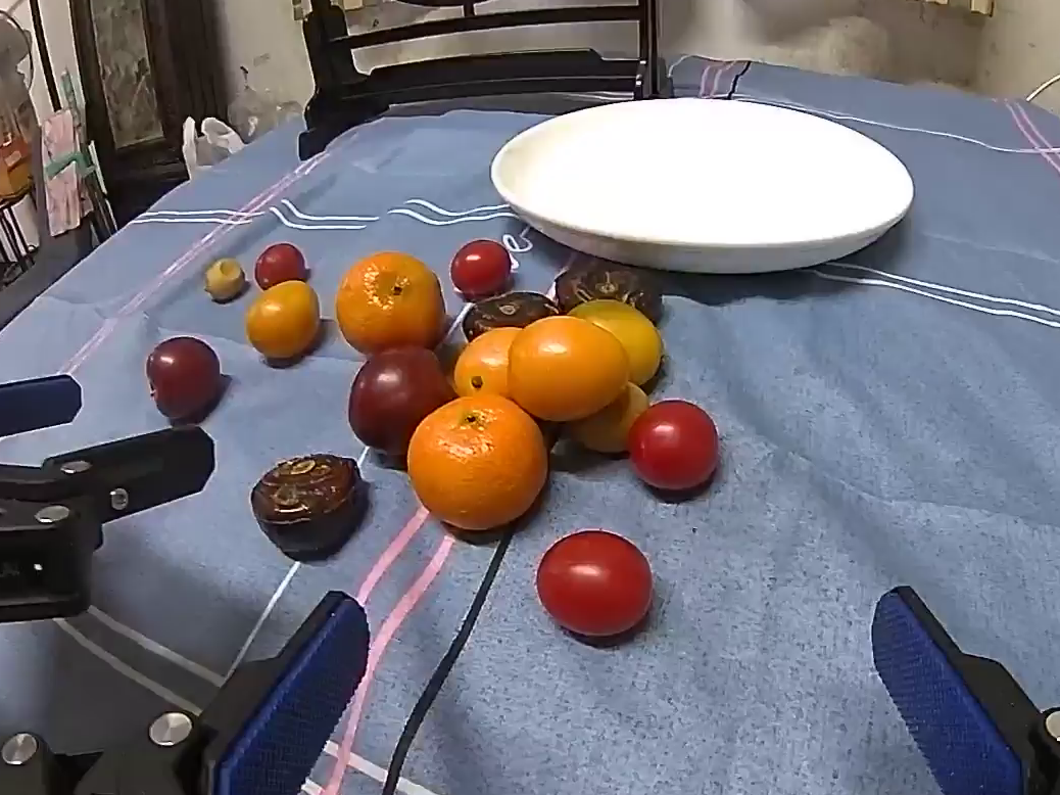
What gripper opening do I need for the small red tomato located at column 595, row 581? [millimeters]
33 millimeters
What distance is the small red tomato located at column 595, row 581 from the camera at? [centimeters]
16 centimeters
